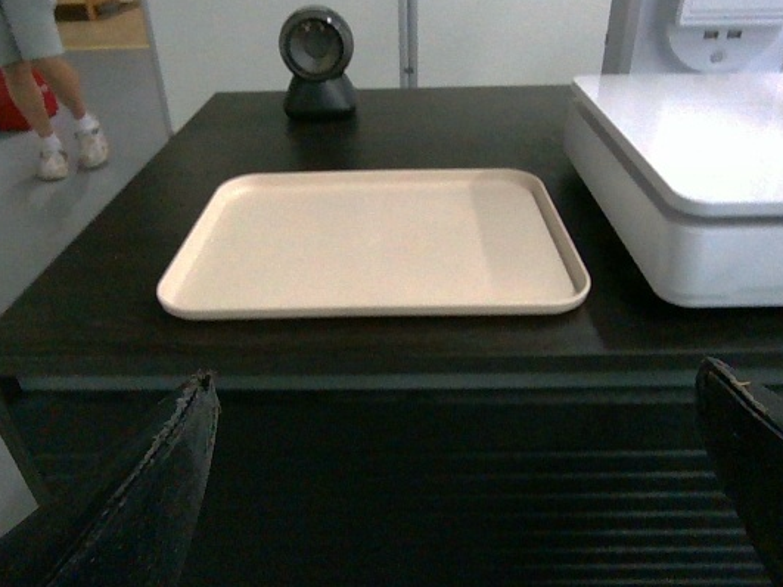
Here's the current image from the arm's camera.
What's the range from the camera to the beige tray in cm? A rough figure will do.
48
